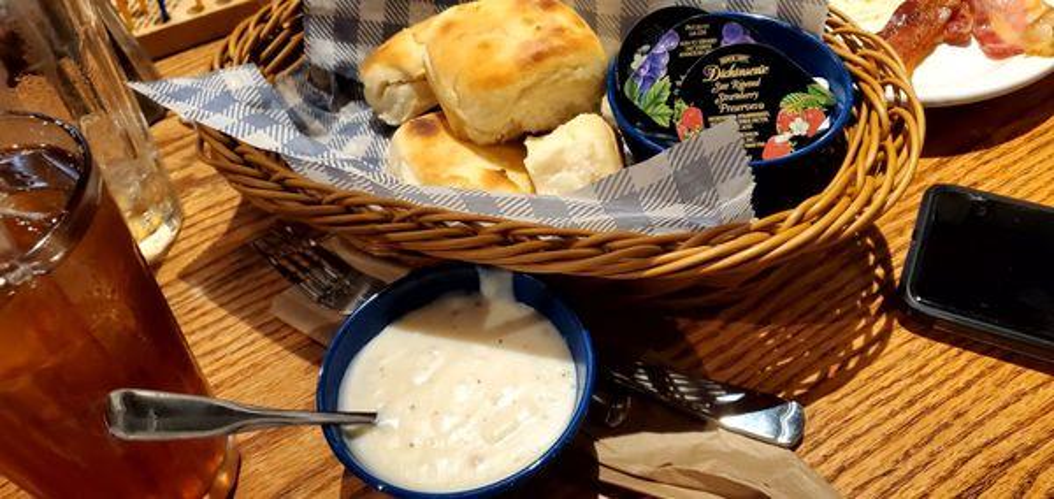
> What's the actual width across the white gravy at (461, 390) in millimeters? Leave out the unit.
88
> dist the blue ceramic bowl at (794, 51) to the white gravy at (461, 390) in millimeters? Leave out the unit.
223
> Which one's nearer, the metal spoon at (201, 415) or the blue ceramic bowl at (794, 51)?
metal spoon
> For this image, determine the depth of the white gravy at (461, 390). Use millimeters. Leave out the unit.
500
